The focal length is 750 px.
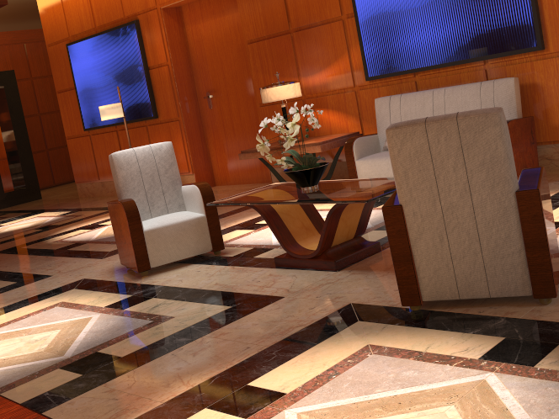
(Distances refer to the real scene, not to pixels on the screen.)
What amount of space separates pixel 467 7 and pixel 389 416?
5272 millimetres

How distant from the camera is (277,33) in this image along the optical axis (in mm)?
8890

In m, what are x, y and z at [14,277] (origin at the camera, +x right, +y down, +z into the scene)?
(-2.39, 0.61, 6.73)

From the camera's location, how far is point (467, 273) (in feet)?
11.9

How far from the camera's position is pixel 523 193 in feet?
11.2

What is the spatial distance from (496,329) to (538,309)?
11.5 inches

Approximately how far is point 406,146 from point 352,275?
1385 millimetres

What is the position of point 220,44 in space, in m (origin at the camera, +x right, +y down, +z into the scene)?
(-0.81, -2.27, 10.11)

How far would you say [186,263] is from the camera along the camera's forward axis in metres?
5.96

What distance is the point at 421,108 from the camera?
292 inches

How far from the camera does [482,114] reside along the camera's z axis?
335 centimetres

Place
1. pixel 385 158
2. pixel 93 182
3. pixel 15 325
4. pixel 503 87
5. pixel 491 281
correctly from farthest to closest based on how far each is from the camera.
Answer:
pixel 93 182 > pixel 385 158 > pixel 503 87 > pixel 15 325 > pixel 491 281

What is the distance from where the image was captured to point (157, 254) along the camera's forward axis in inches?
227

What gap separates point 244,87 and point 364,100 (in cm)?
231

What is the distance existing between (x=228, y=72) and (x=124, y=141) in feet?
7.87

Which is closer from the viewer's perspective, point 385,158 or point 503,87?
point 503,87

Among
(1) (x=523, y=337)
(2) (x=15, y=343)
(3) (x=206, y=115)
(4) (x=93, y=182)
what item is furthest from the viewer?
(4) (x=93, y=182)

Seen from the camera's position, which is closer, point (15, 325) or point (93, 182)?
point (15, 325)

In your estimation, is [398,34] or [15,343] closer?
[15,343]

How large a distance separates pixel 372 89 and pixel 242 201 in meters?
3.35

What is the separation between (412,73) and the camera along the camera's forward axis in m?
7.73

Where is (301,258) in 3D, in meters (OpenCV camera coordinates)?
(0.15, 0.33, 5.11)

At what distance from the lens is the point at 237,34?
9.84 metres
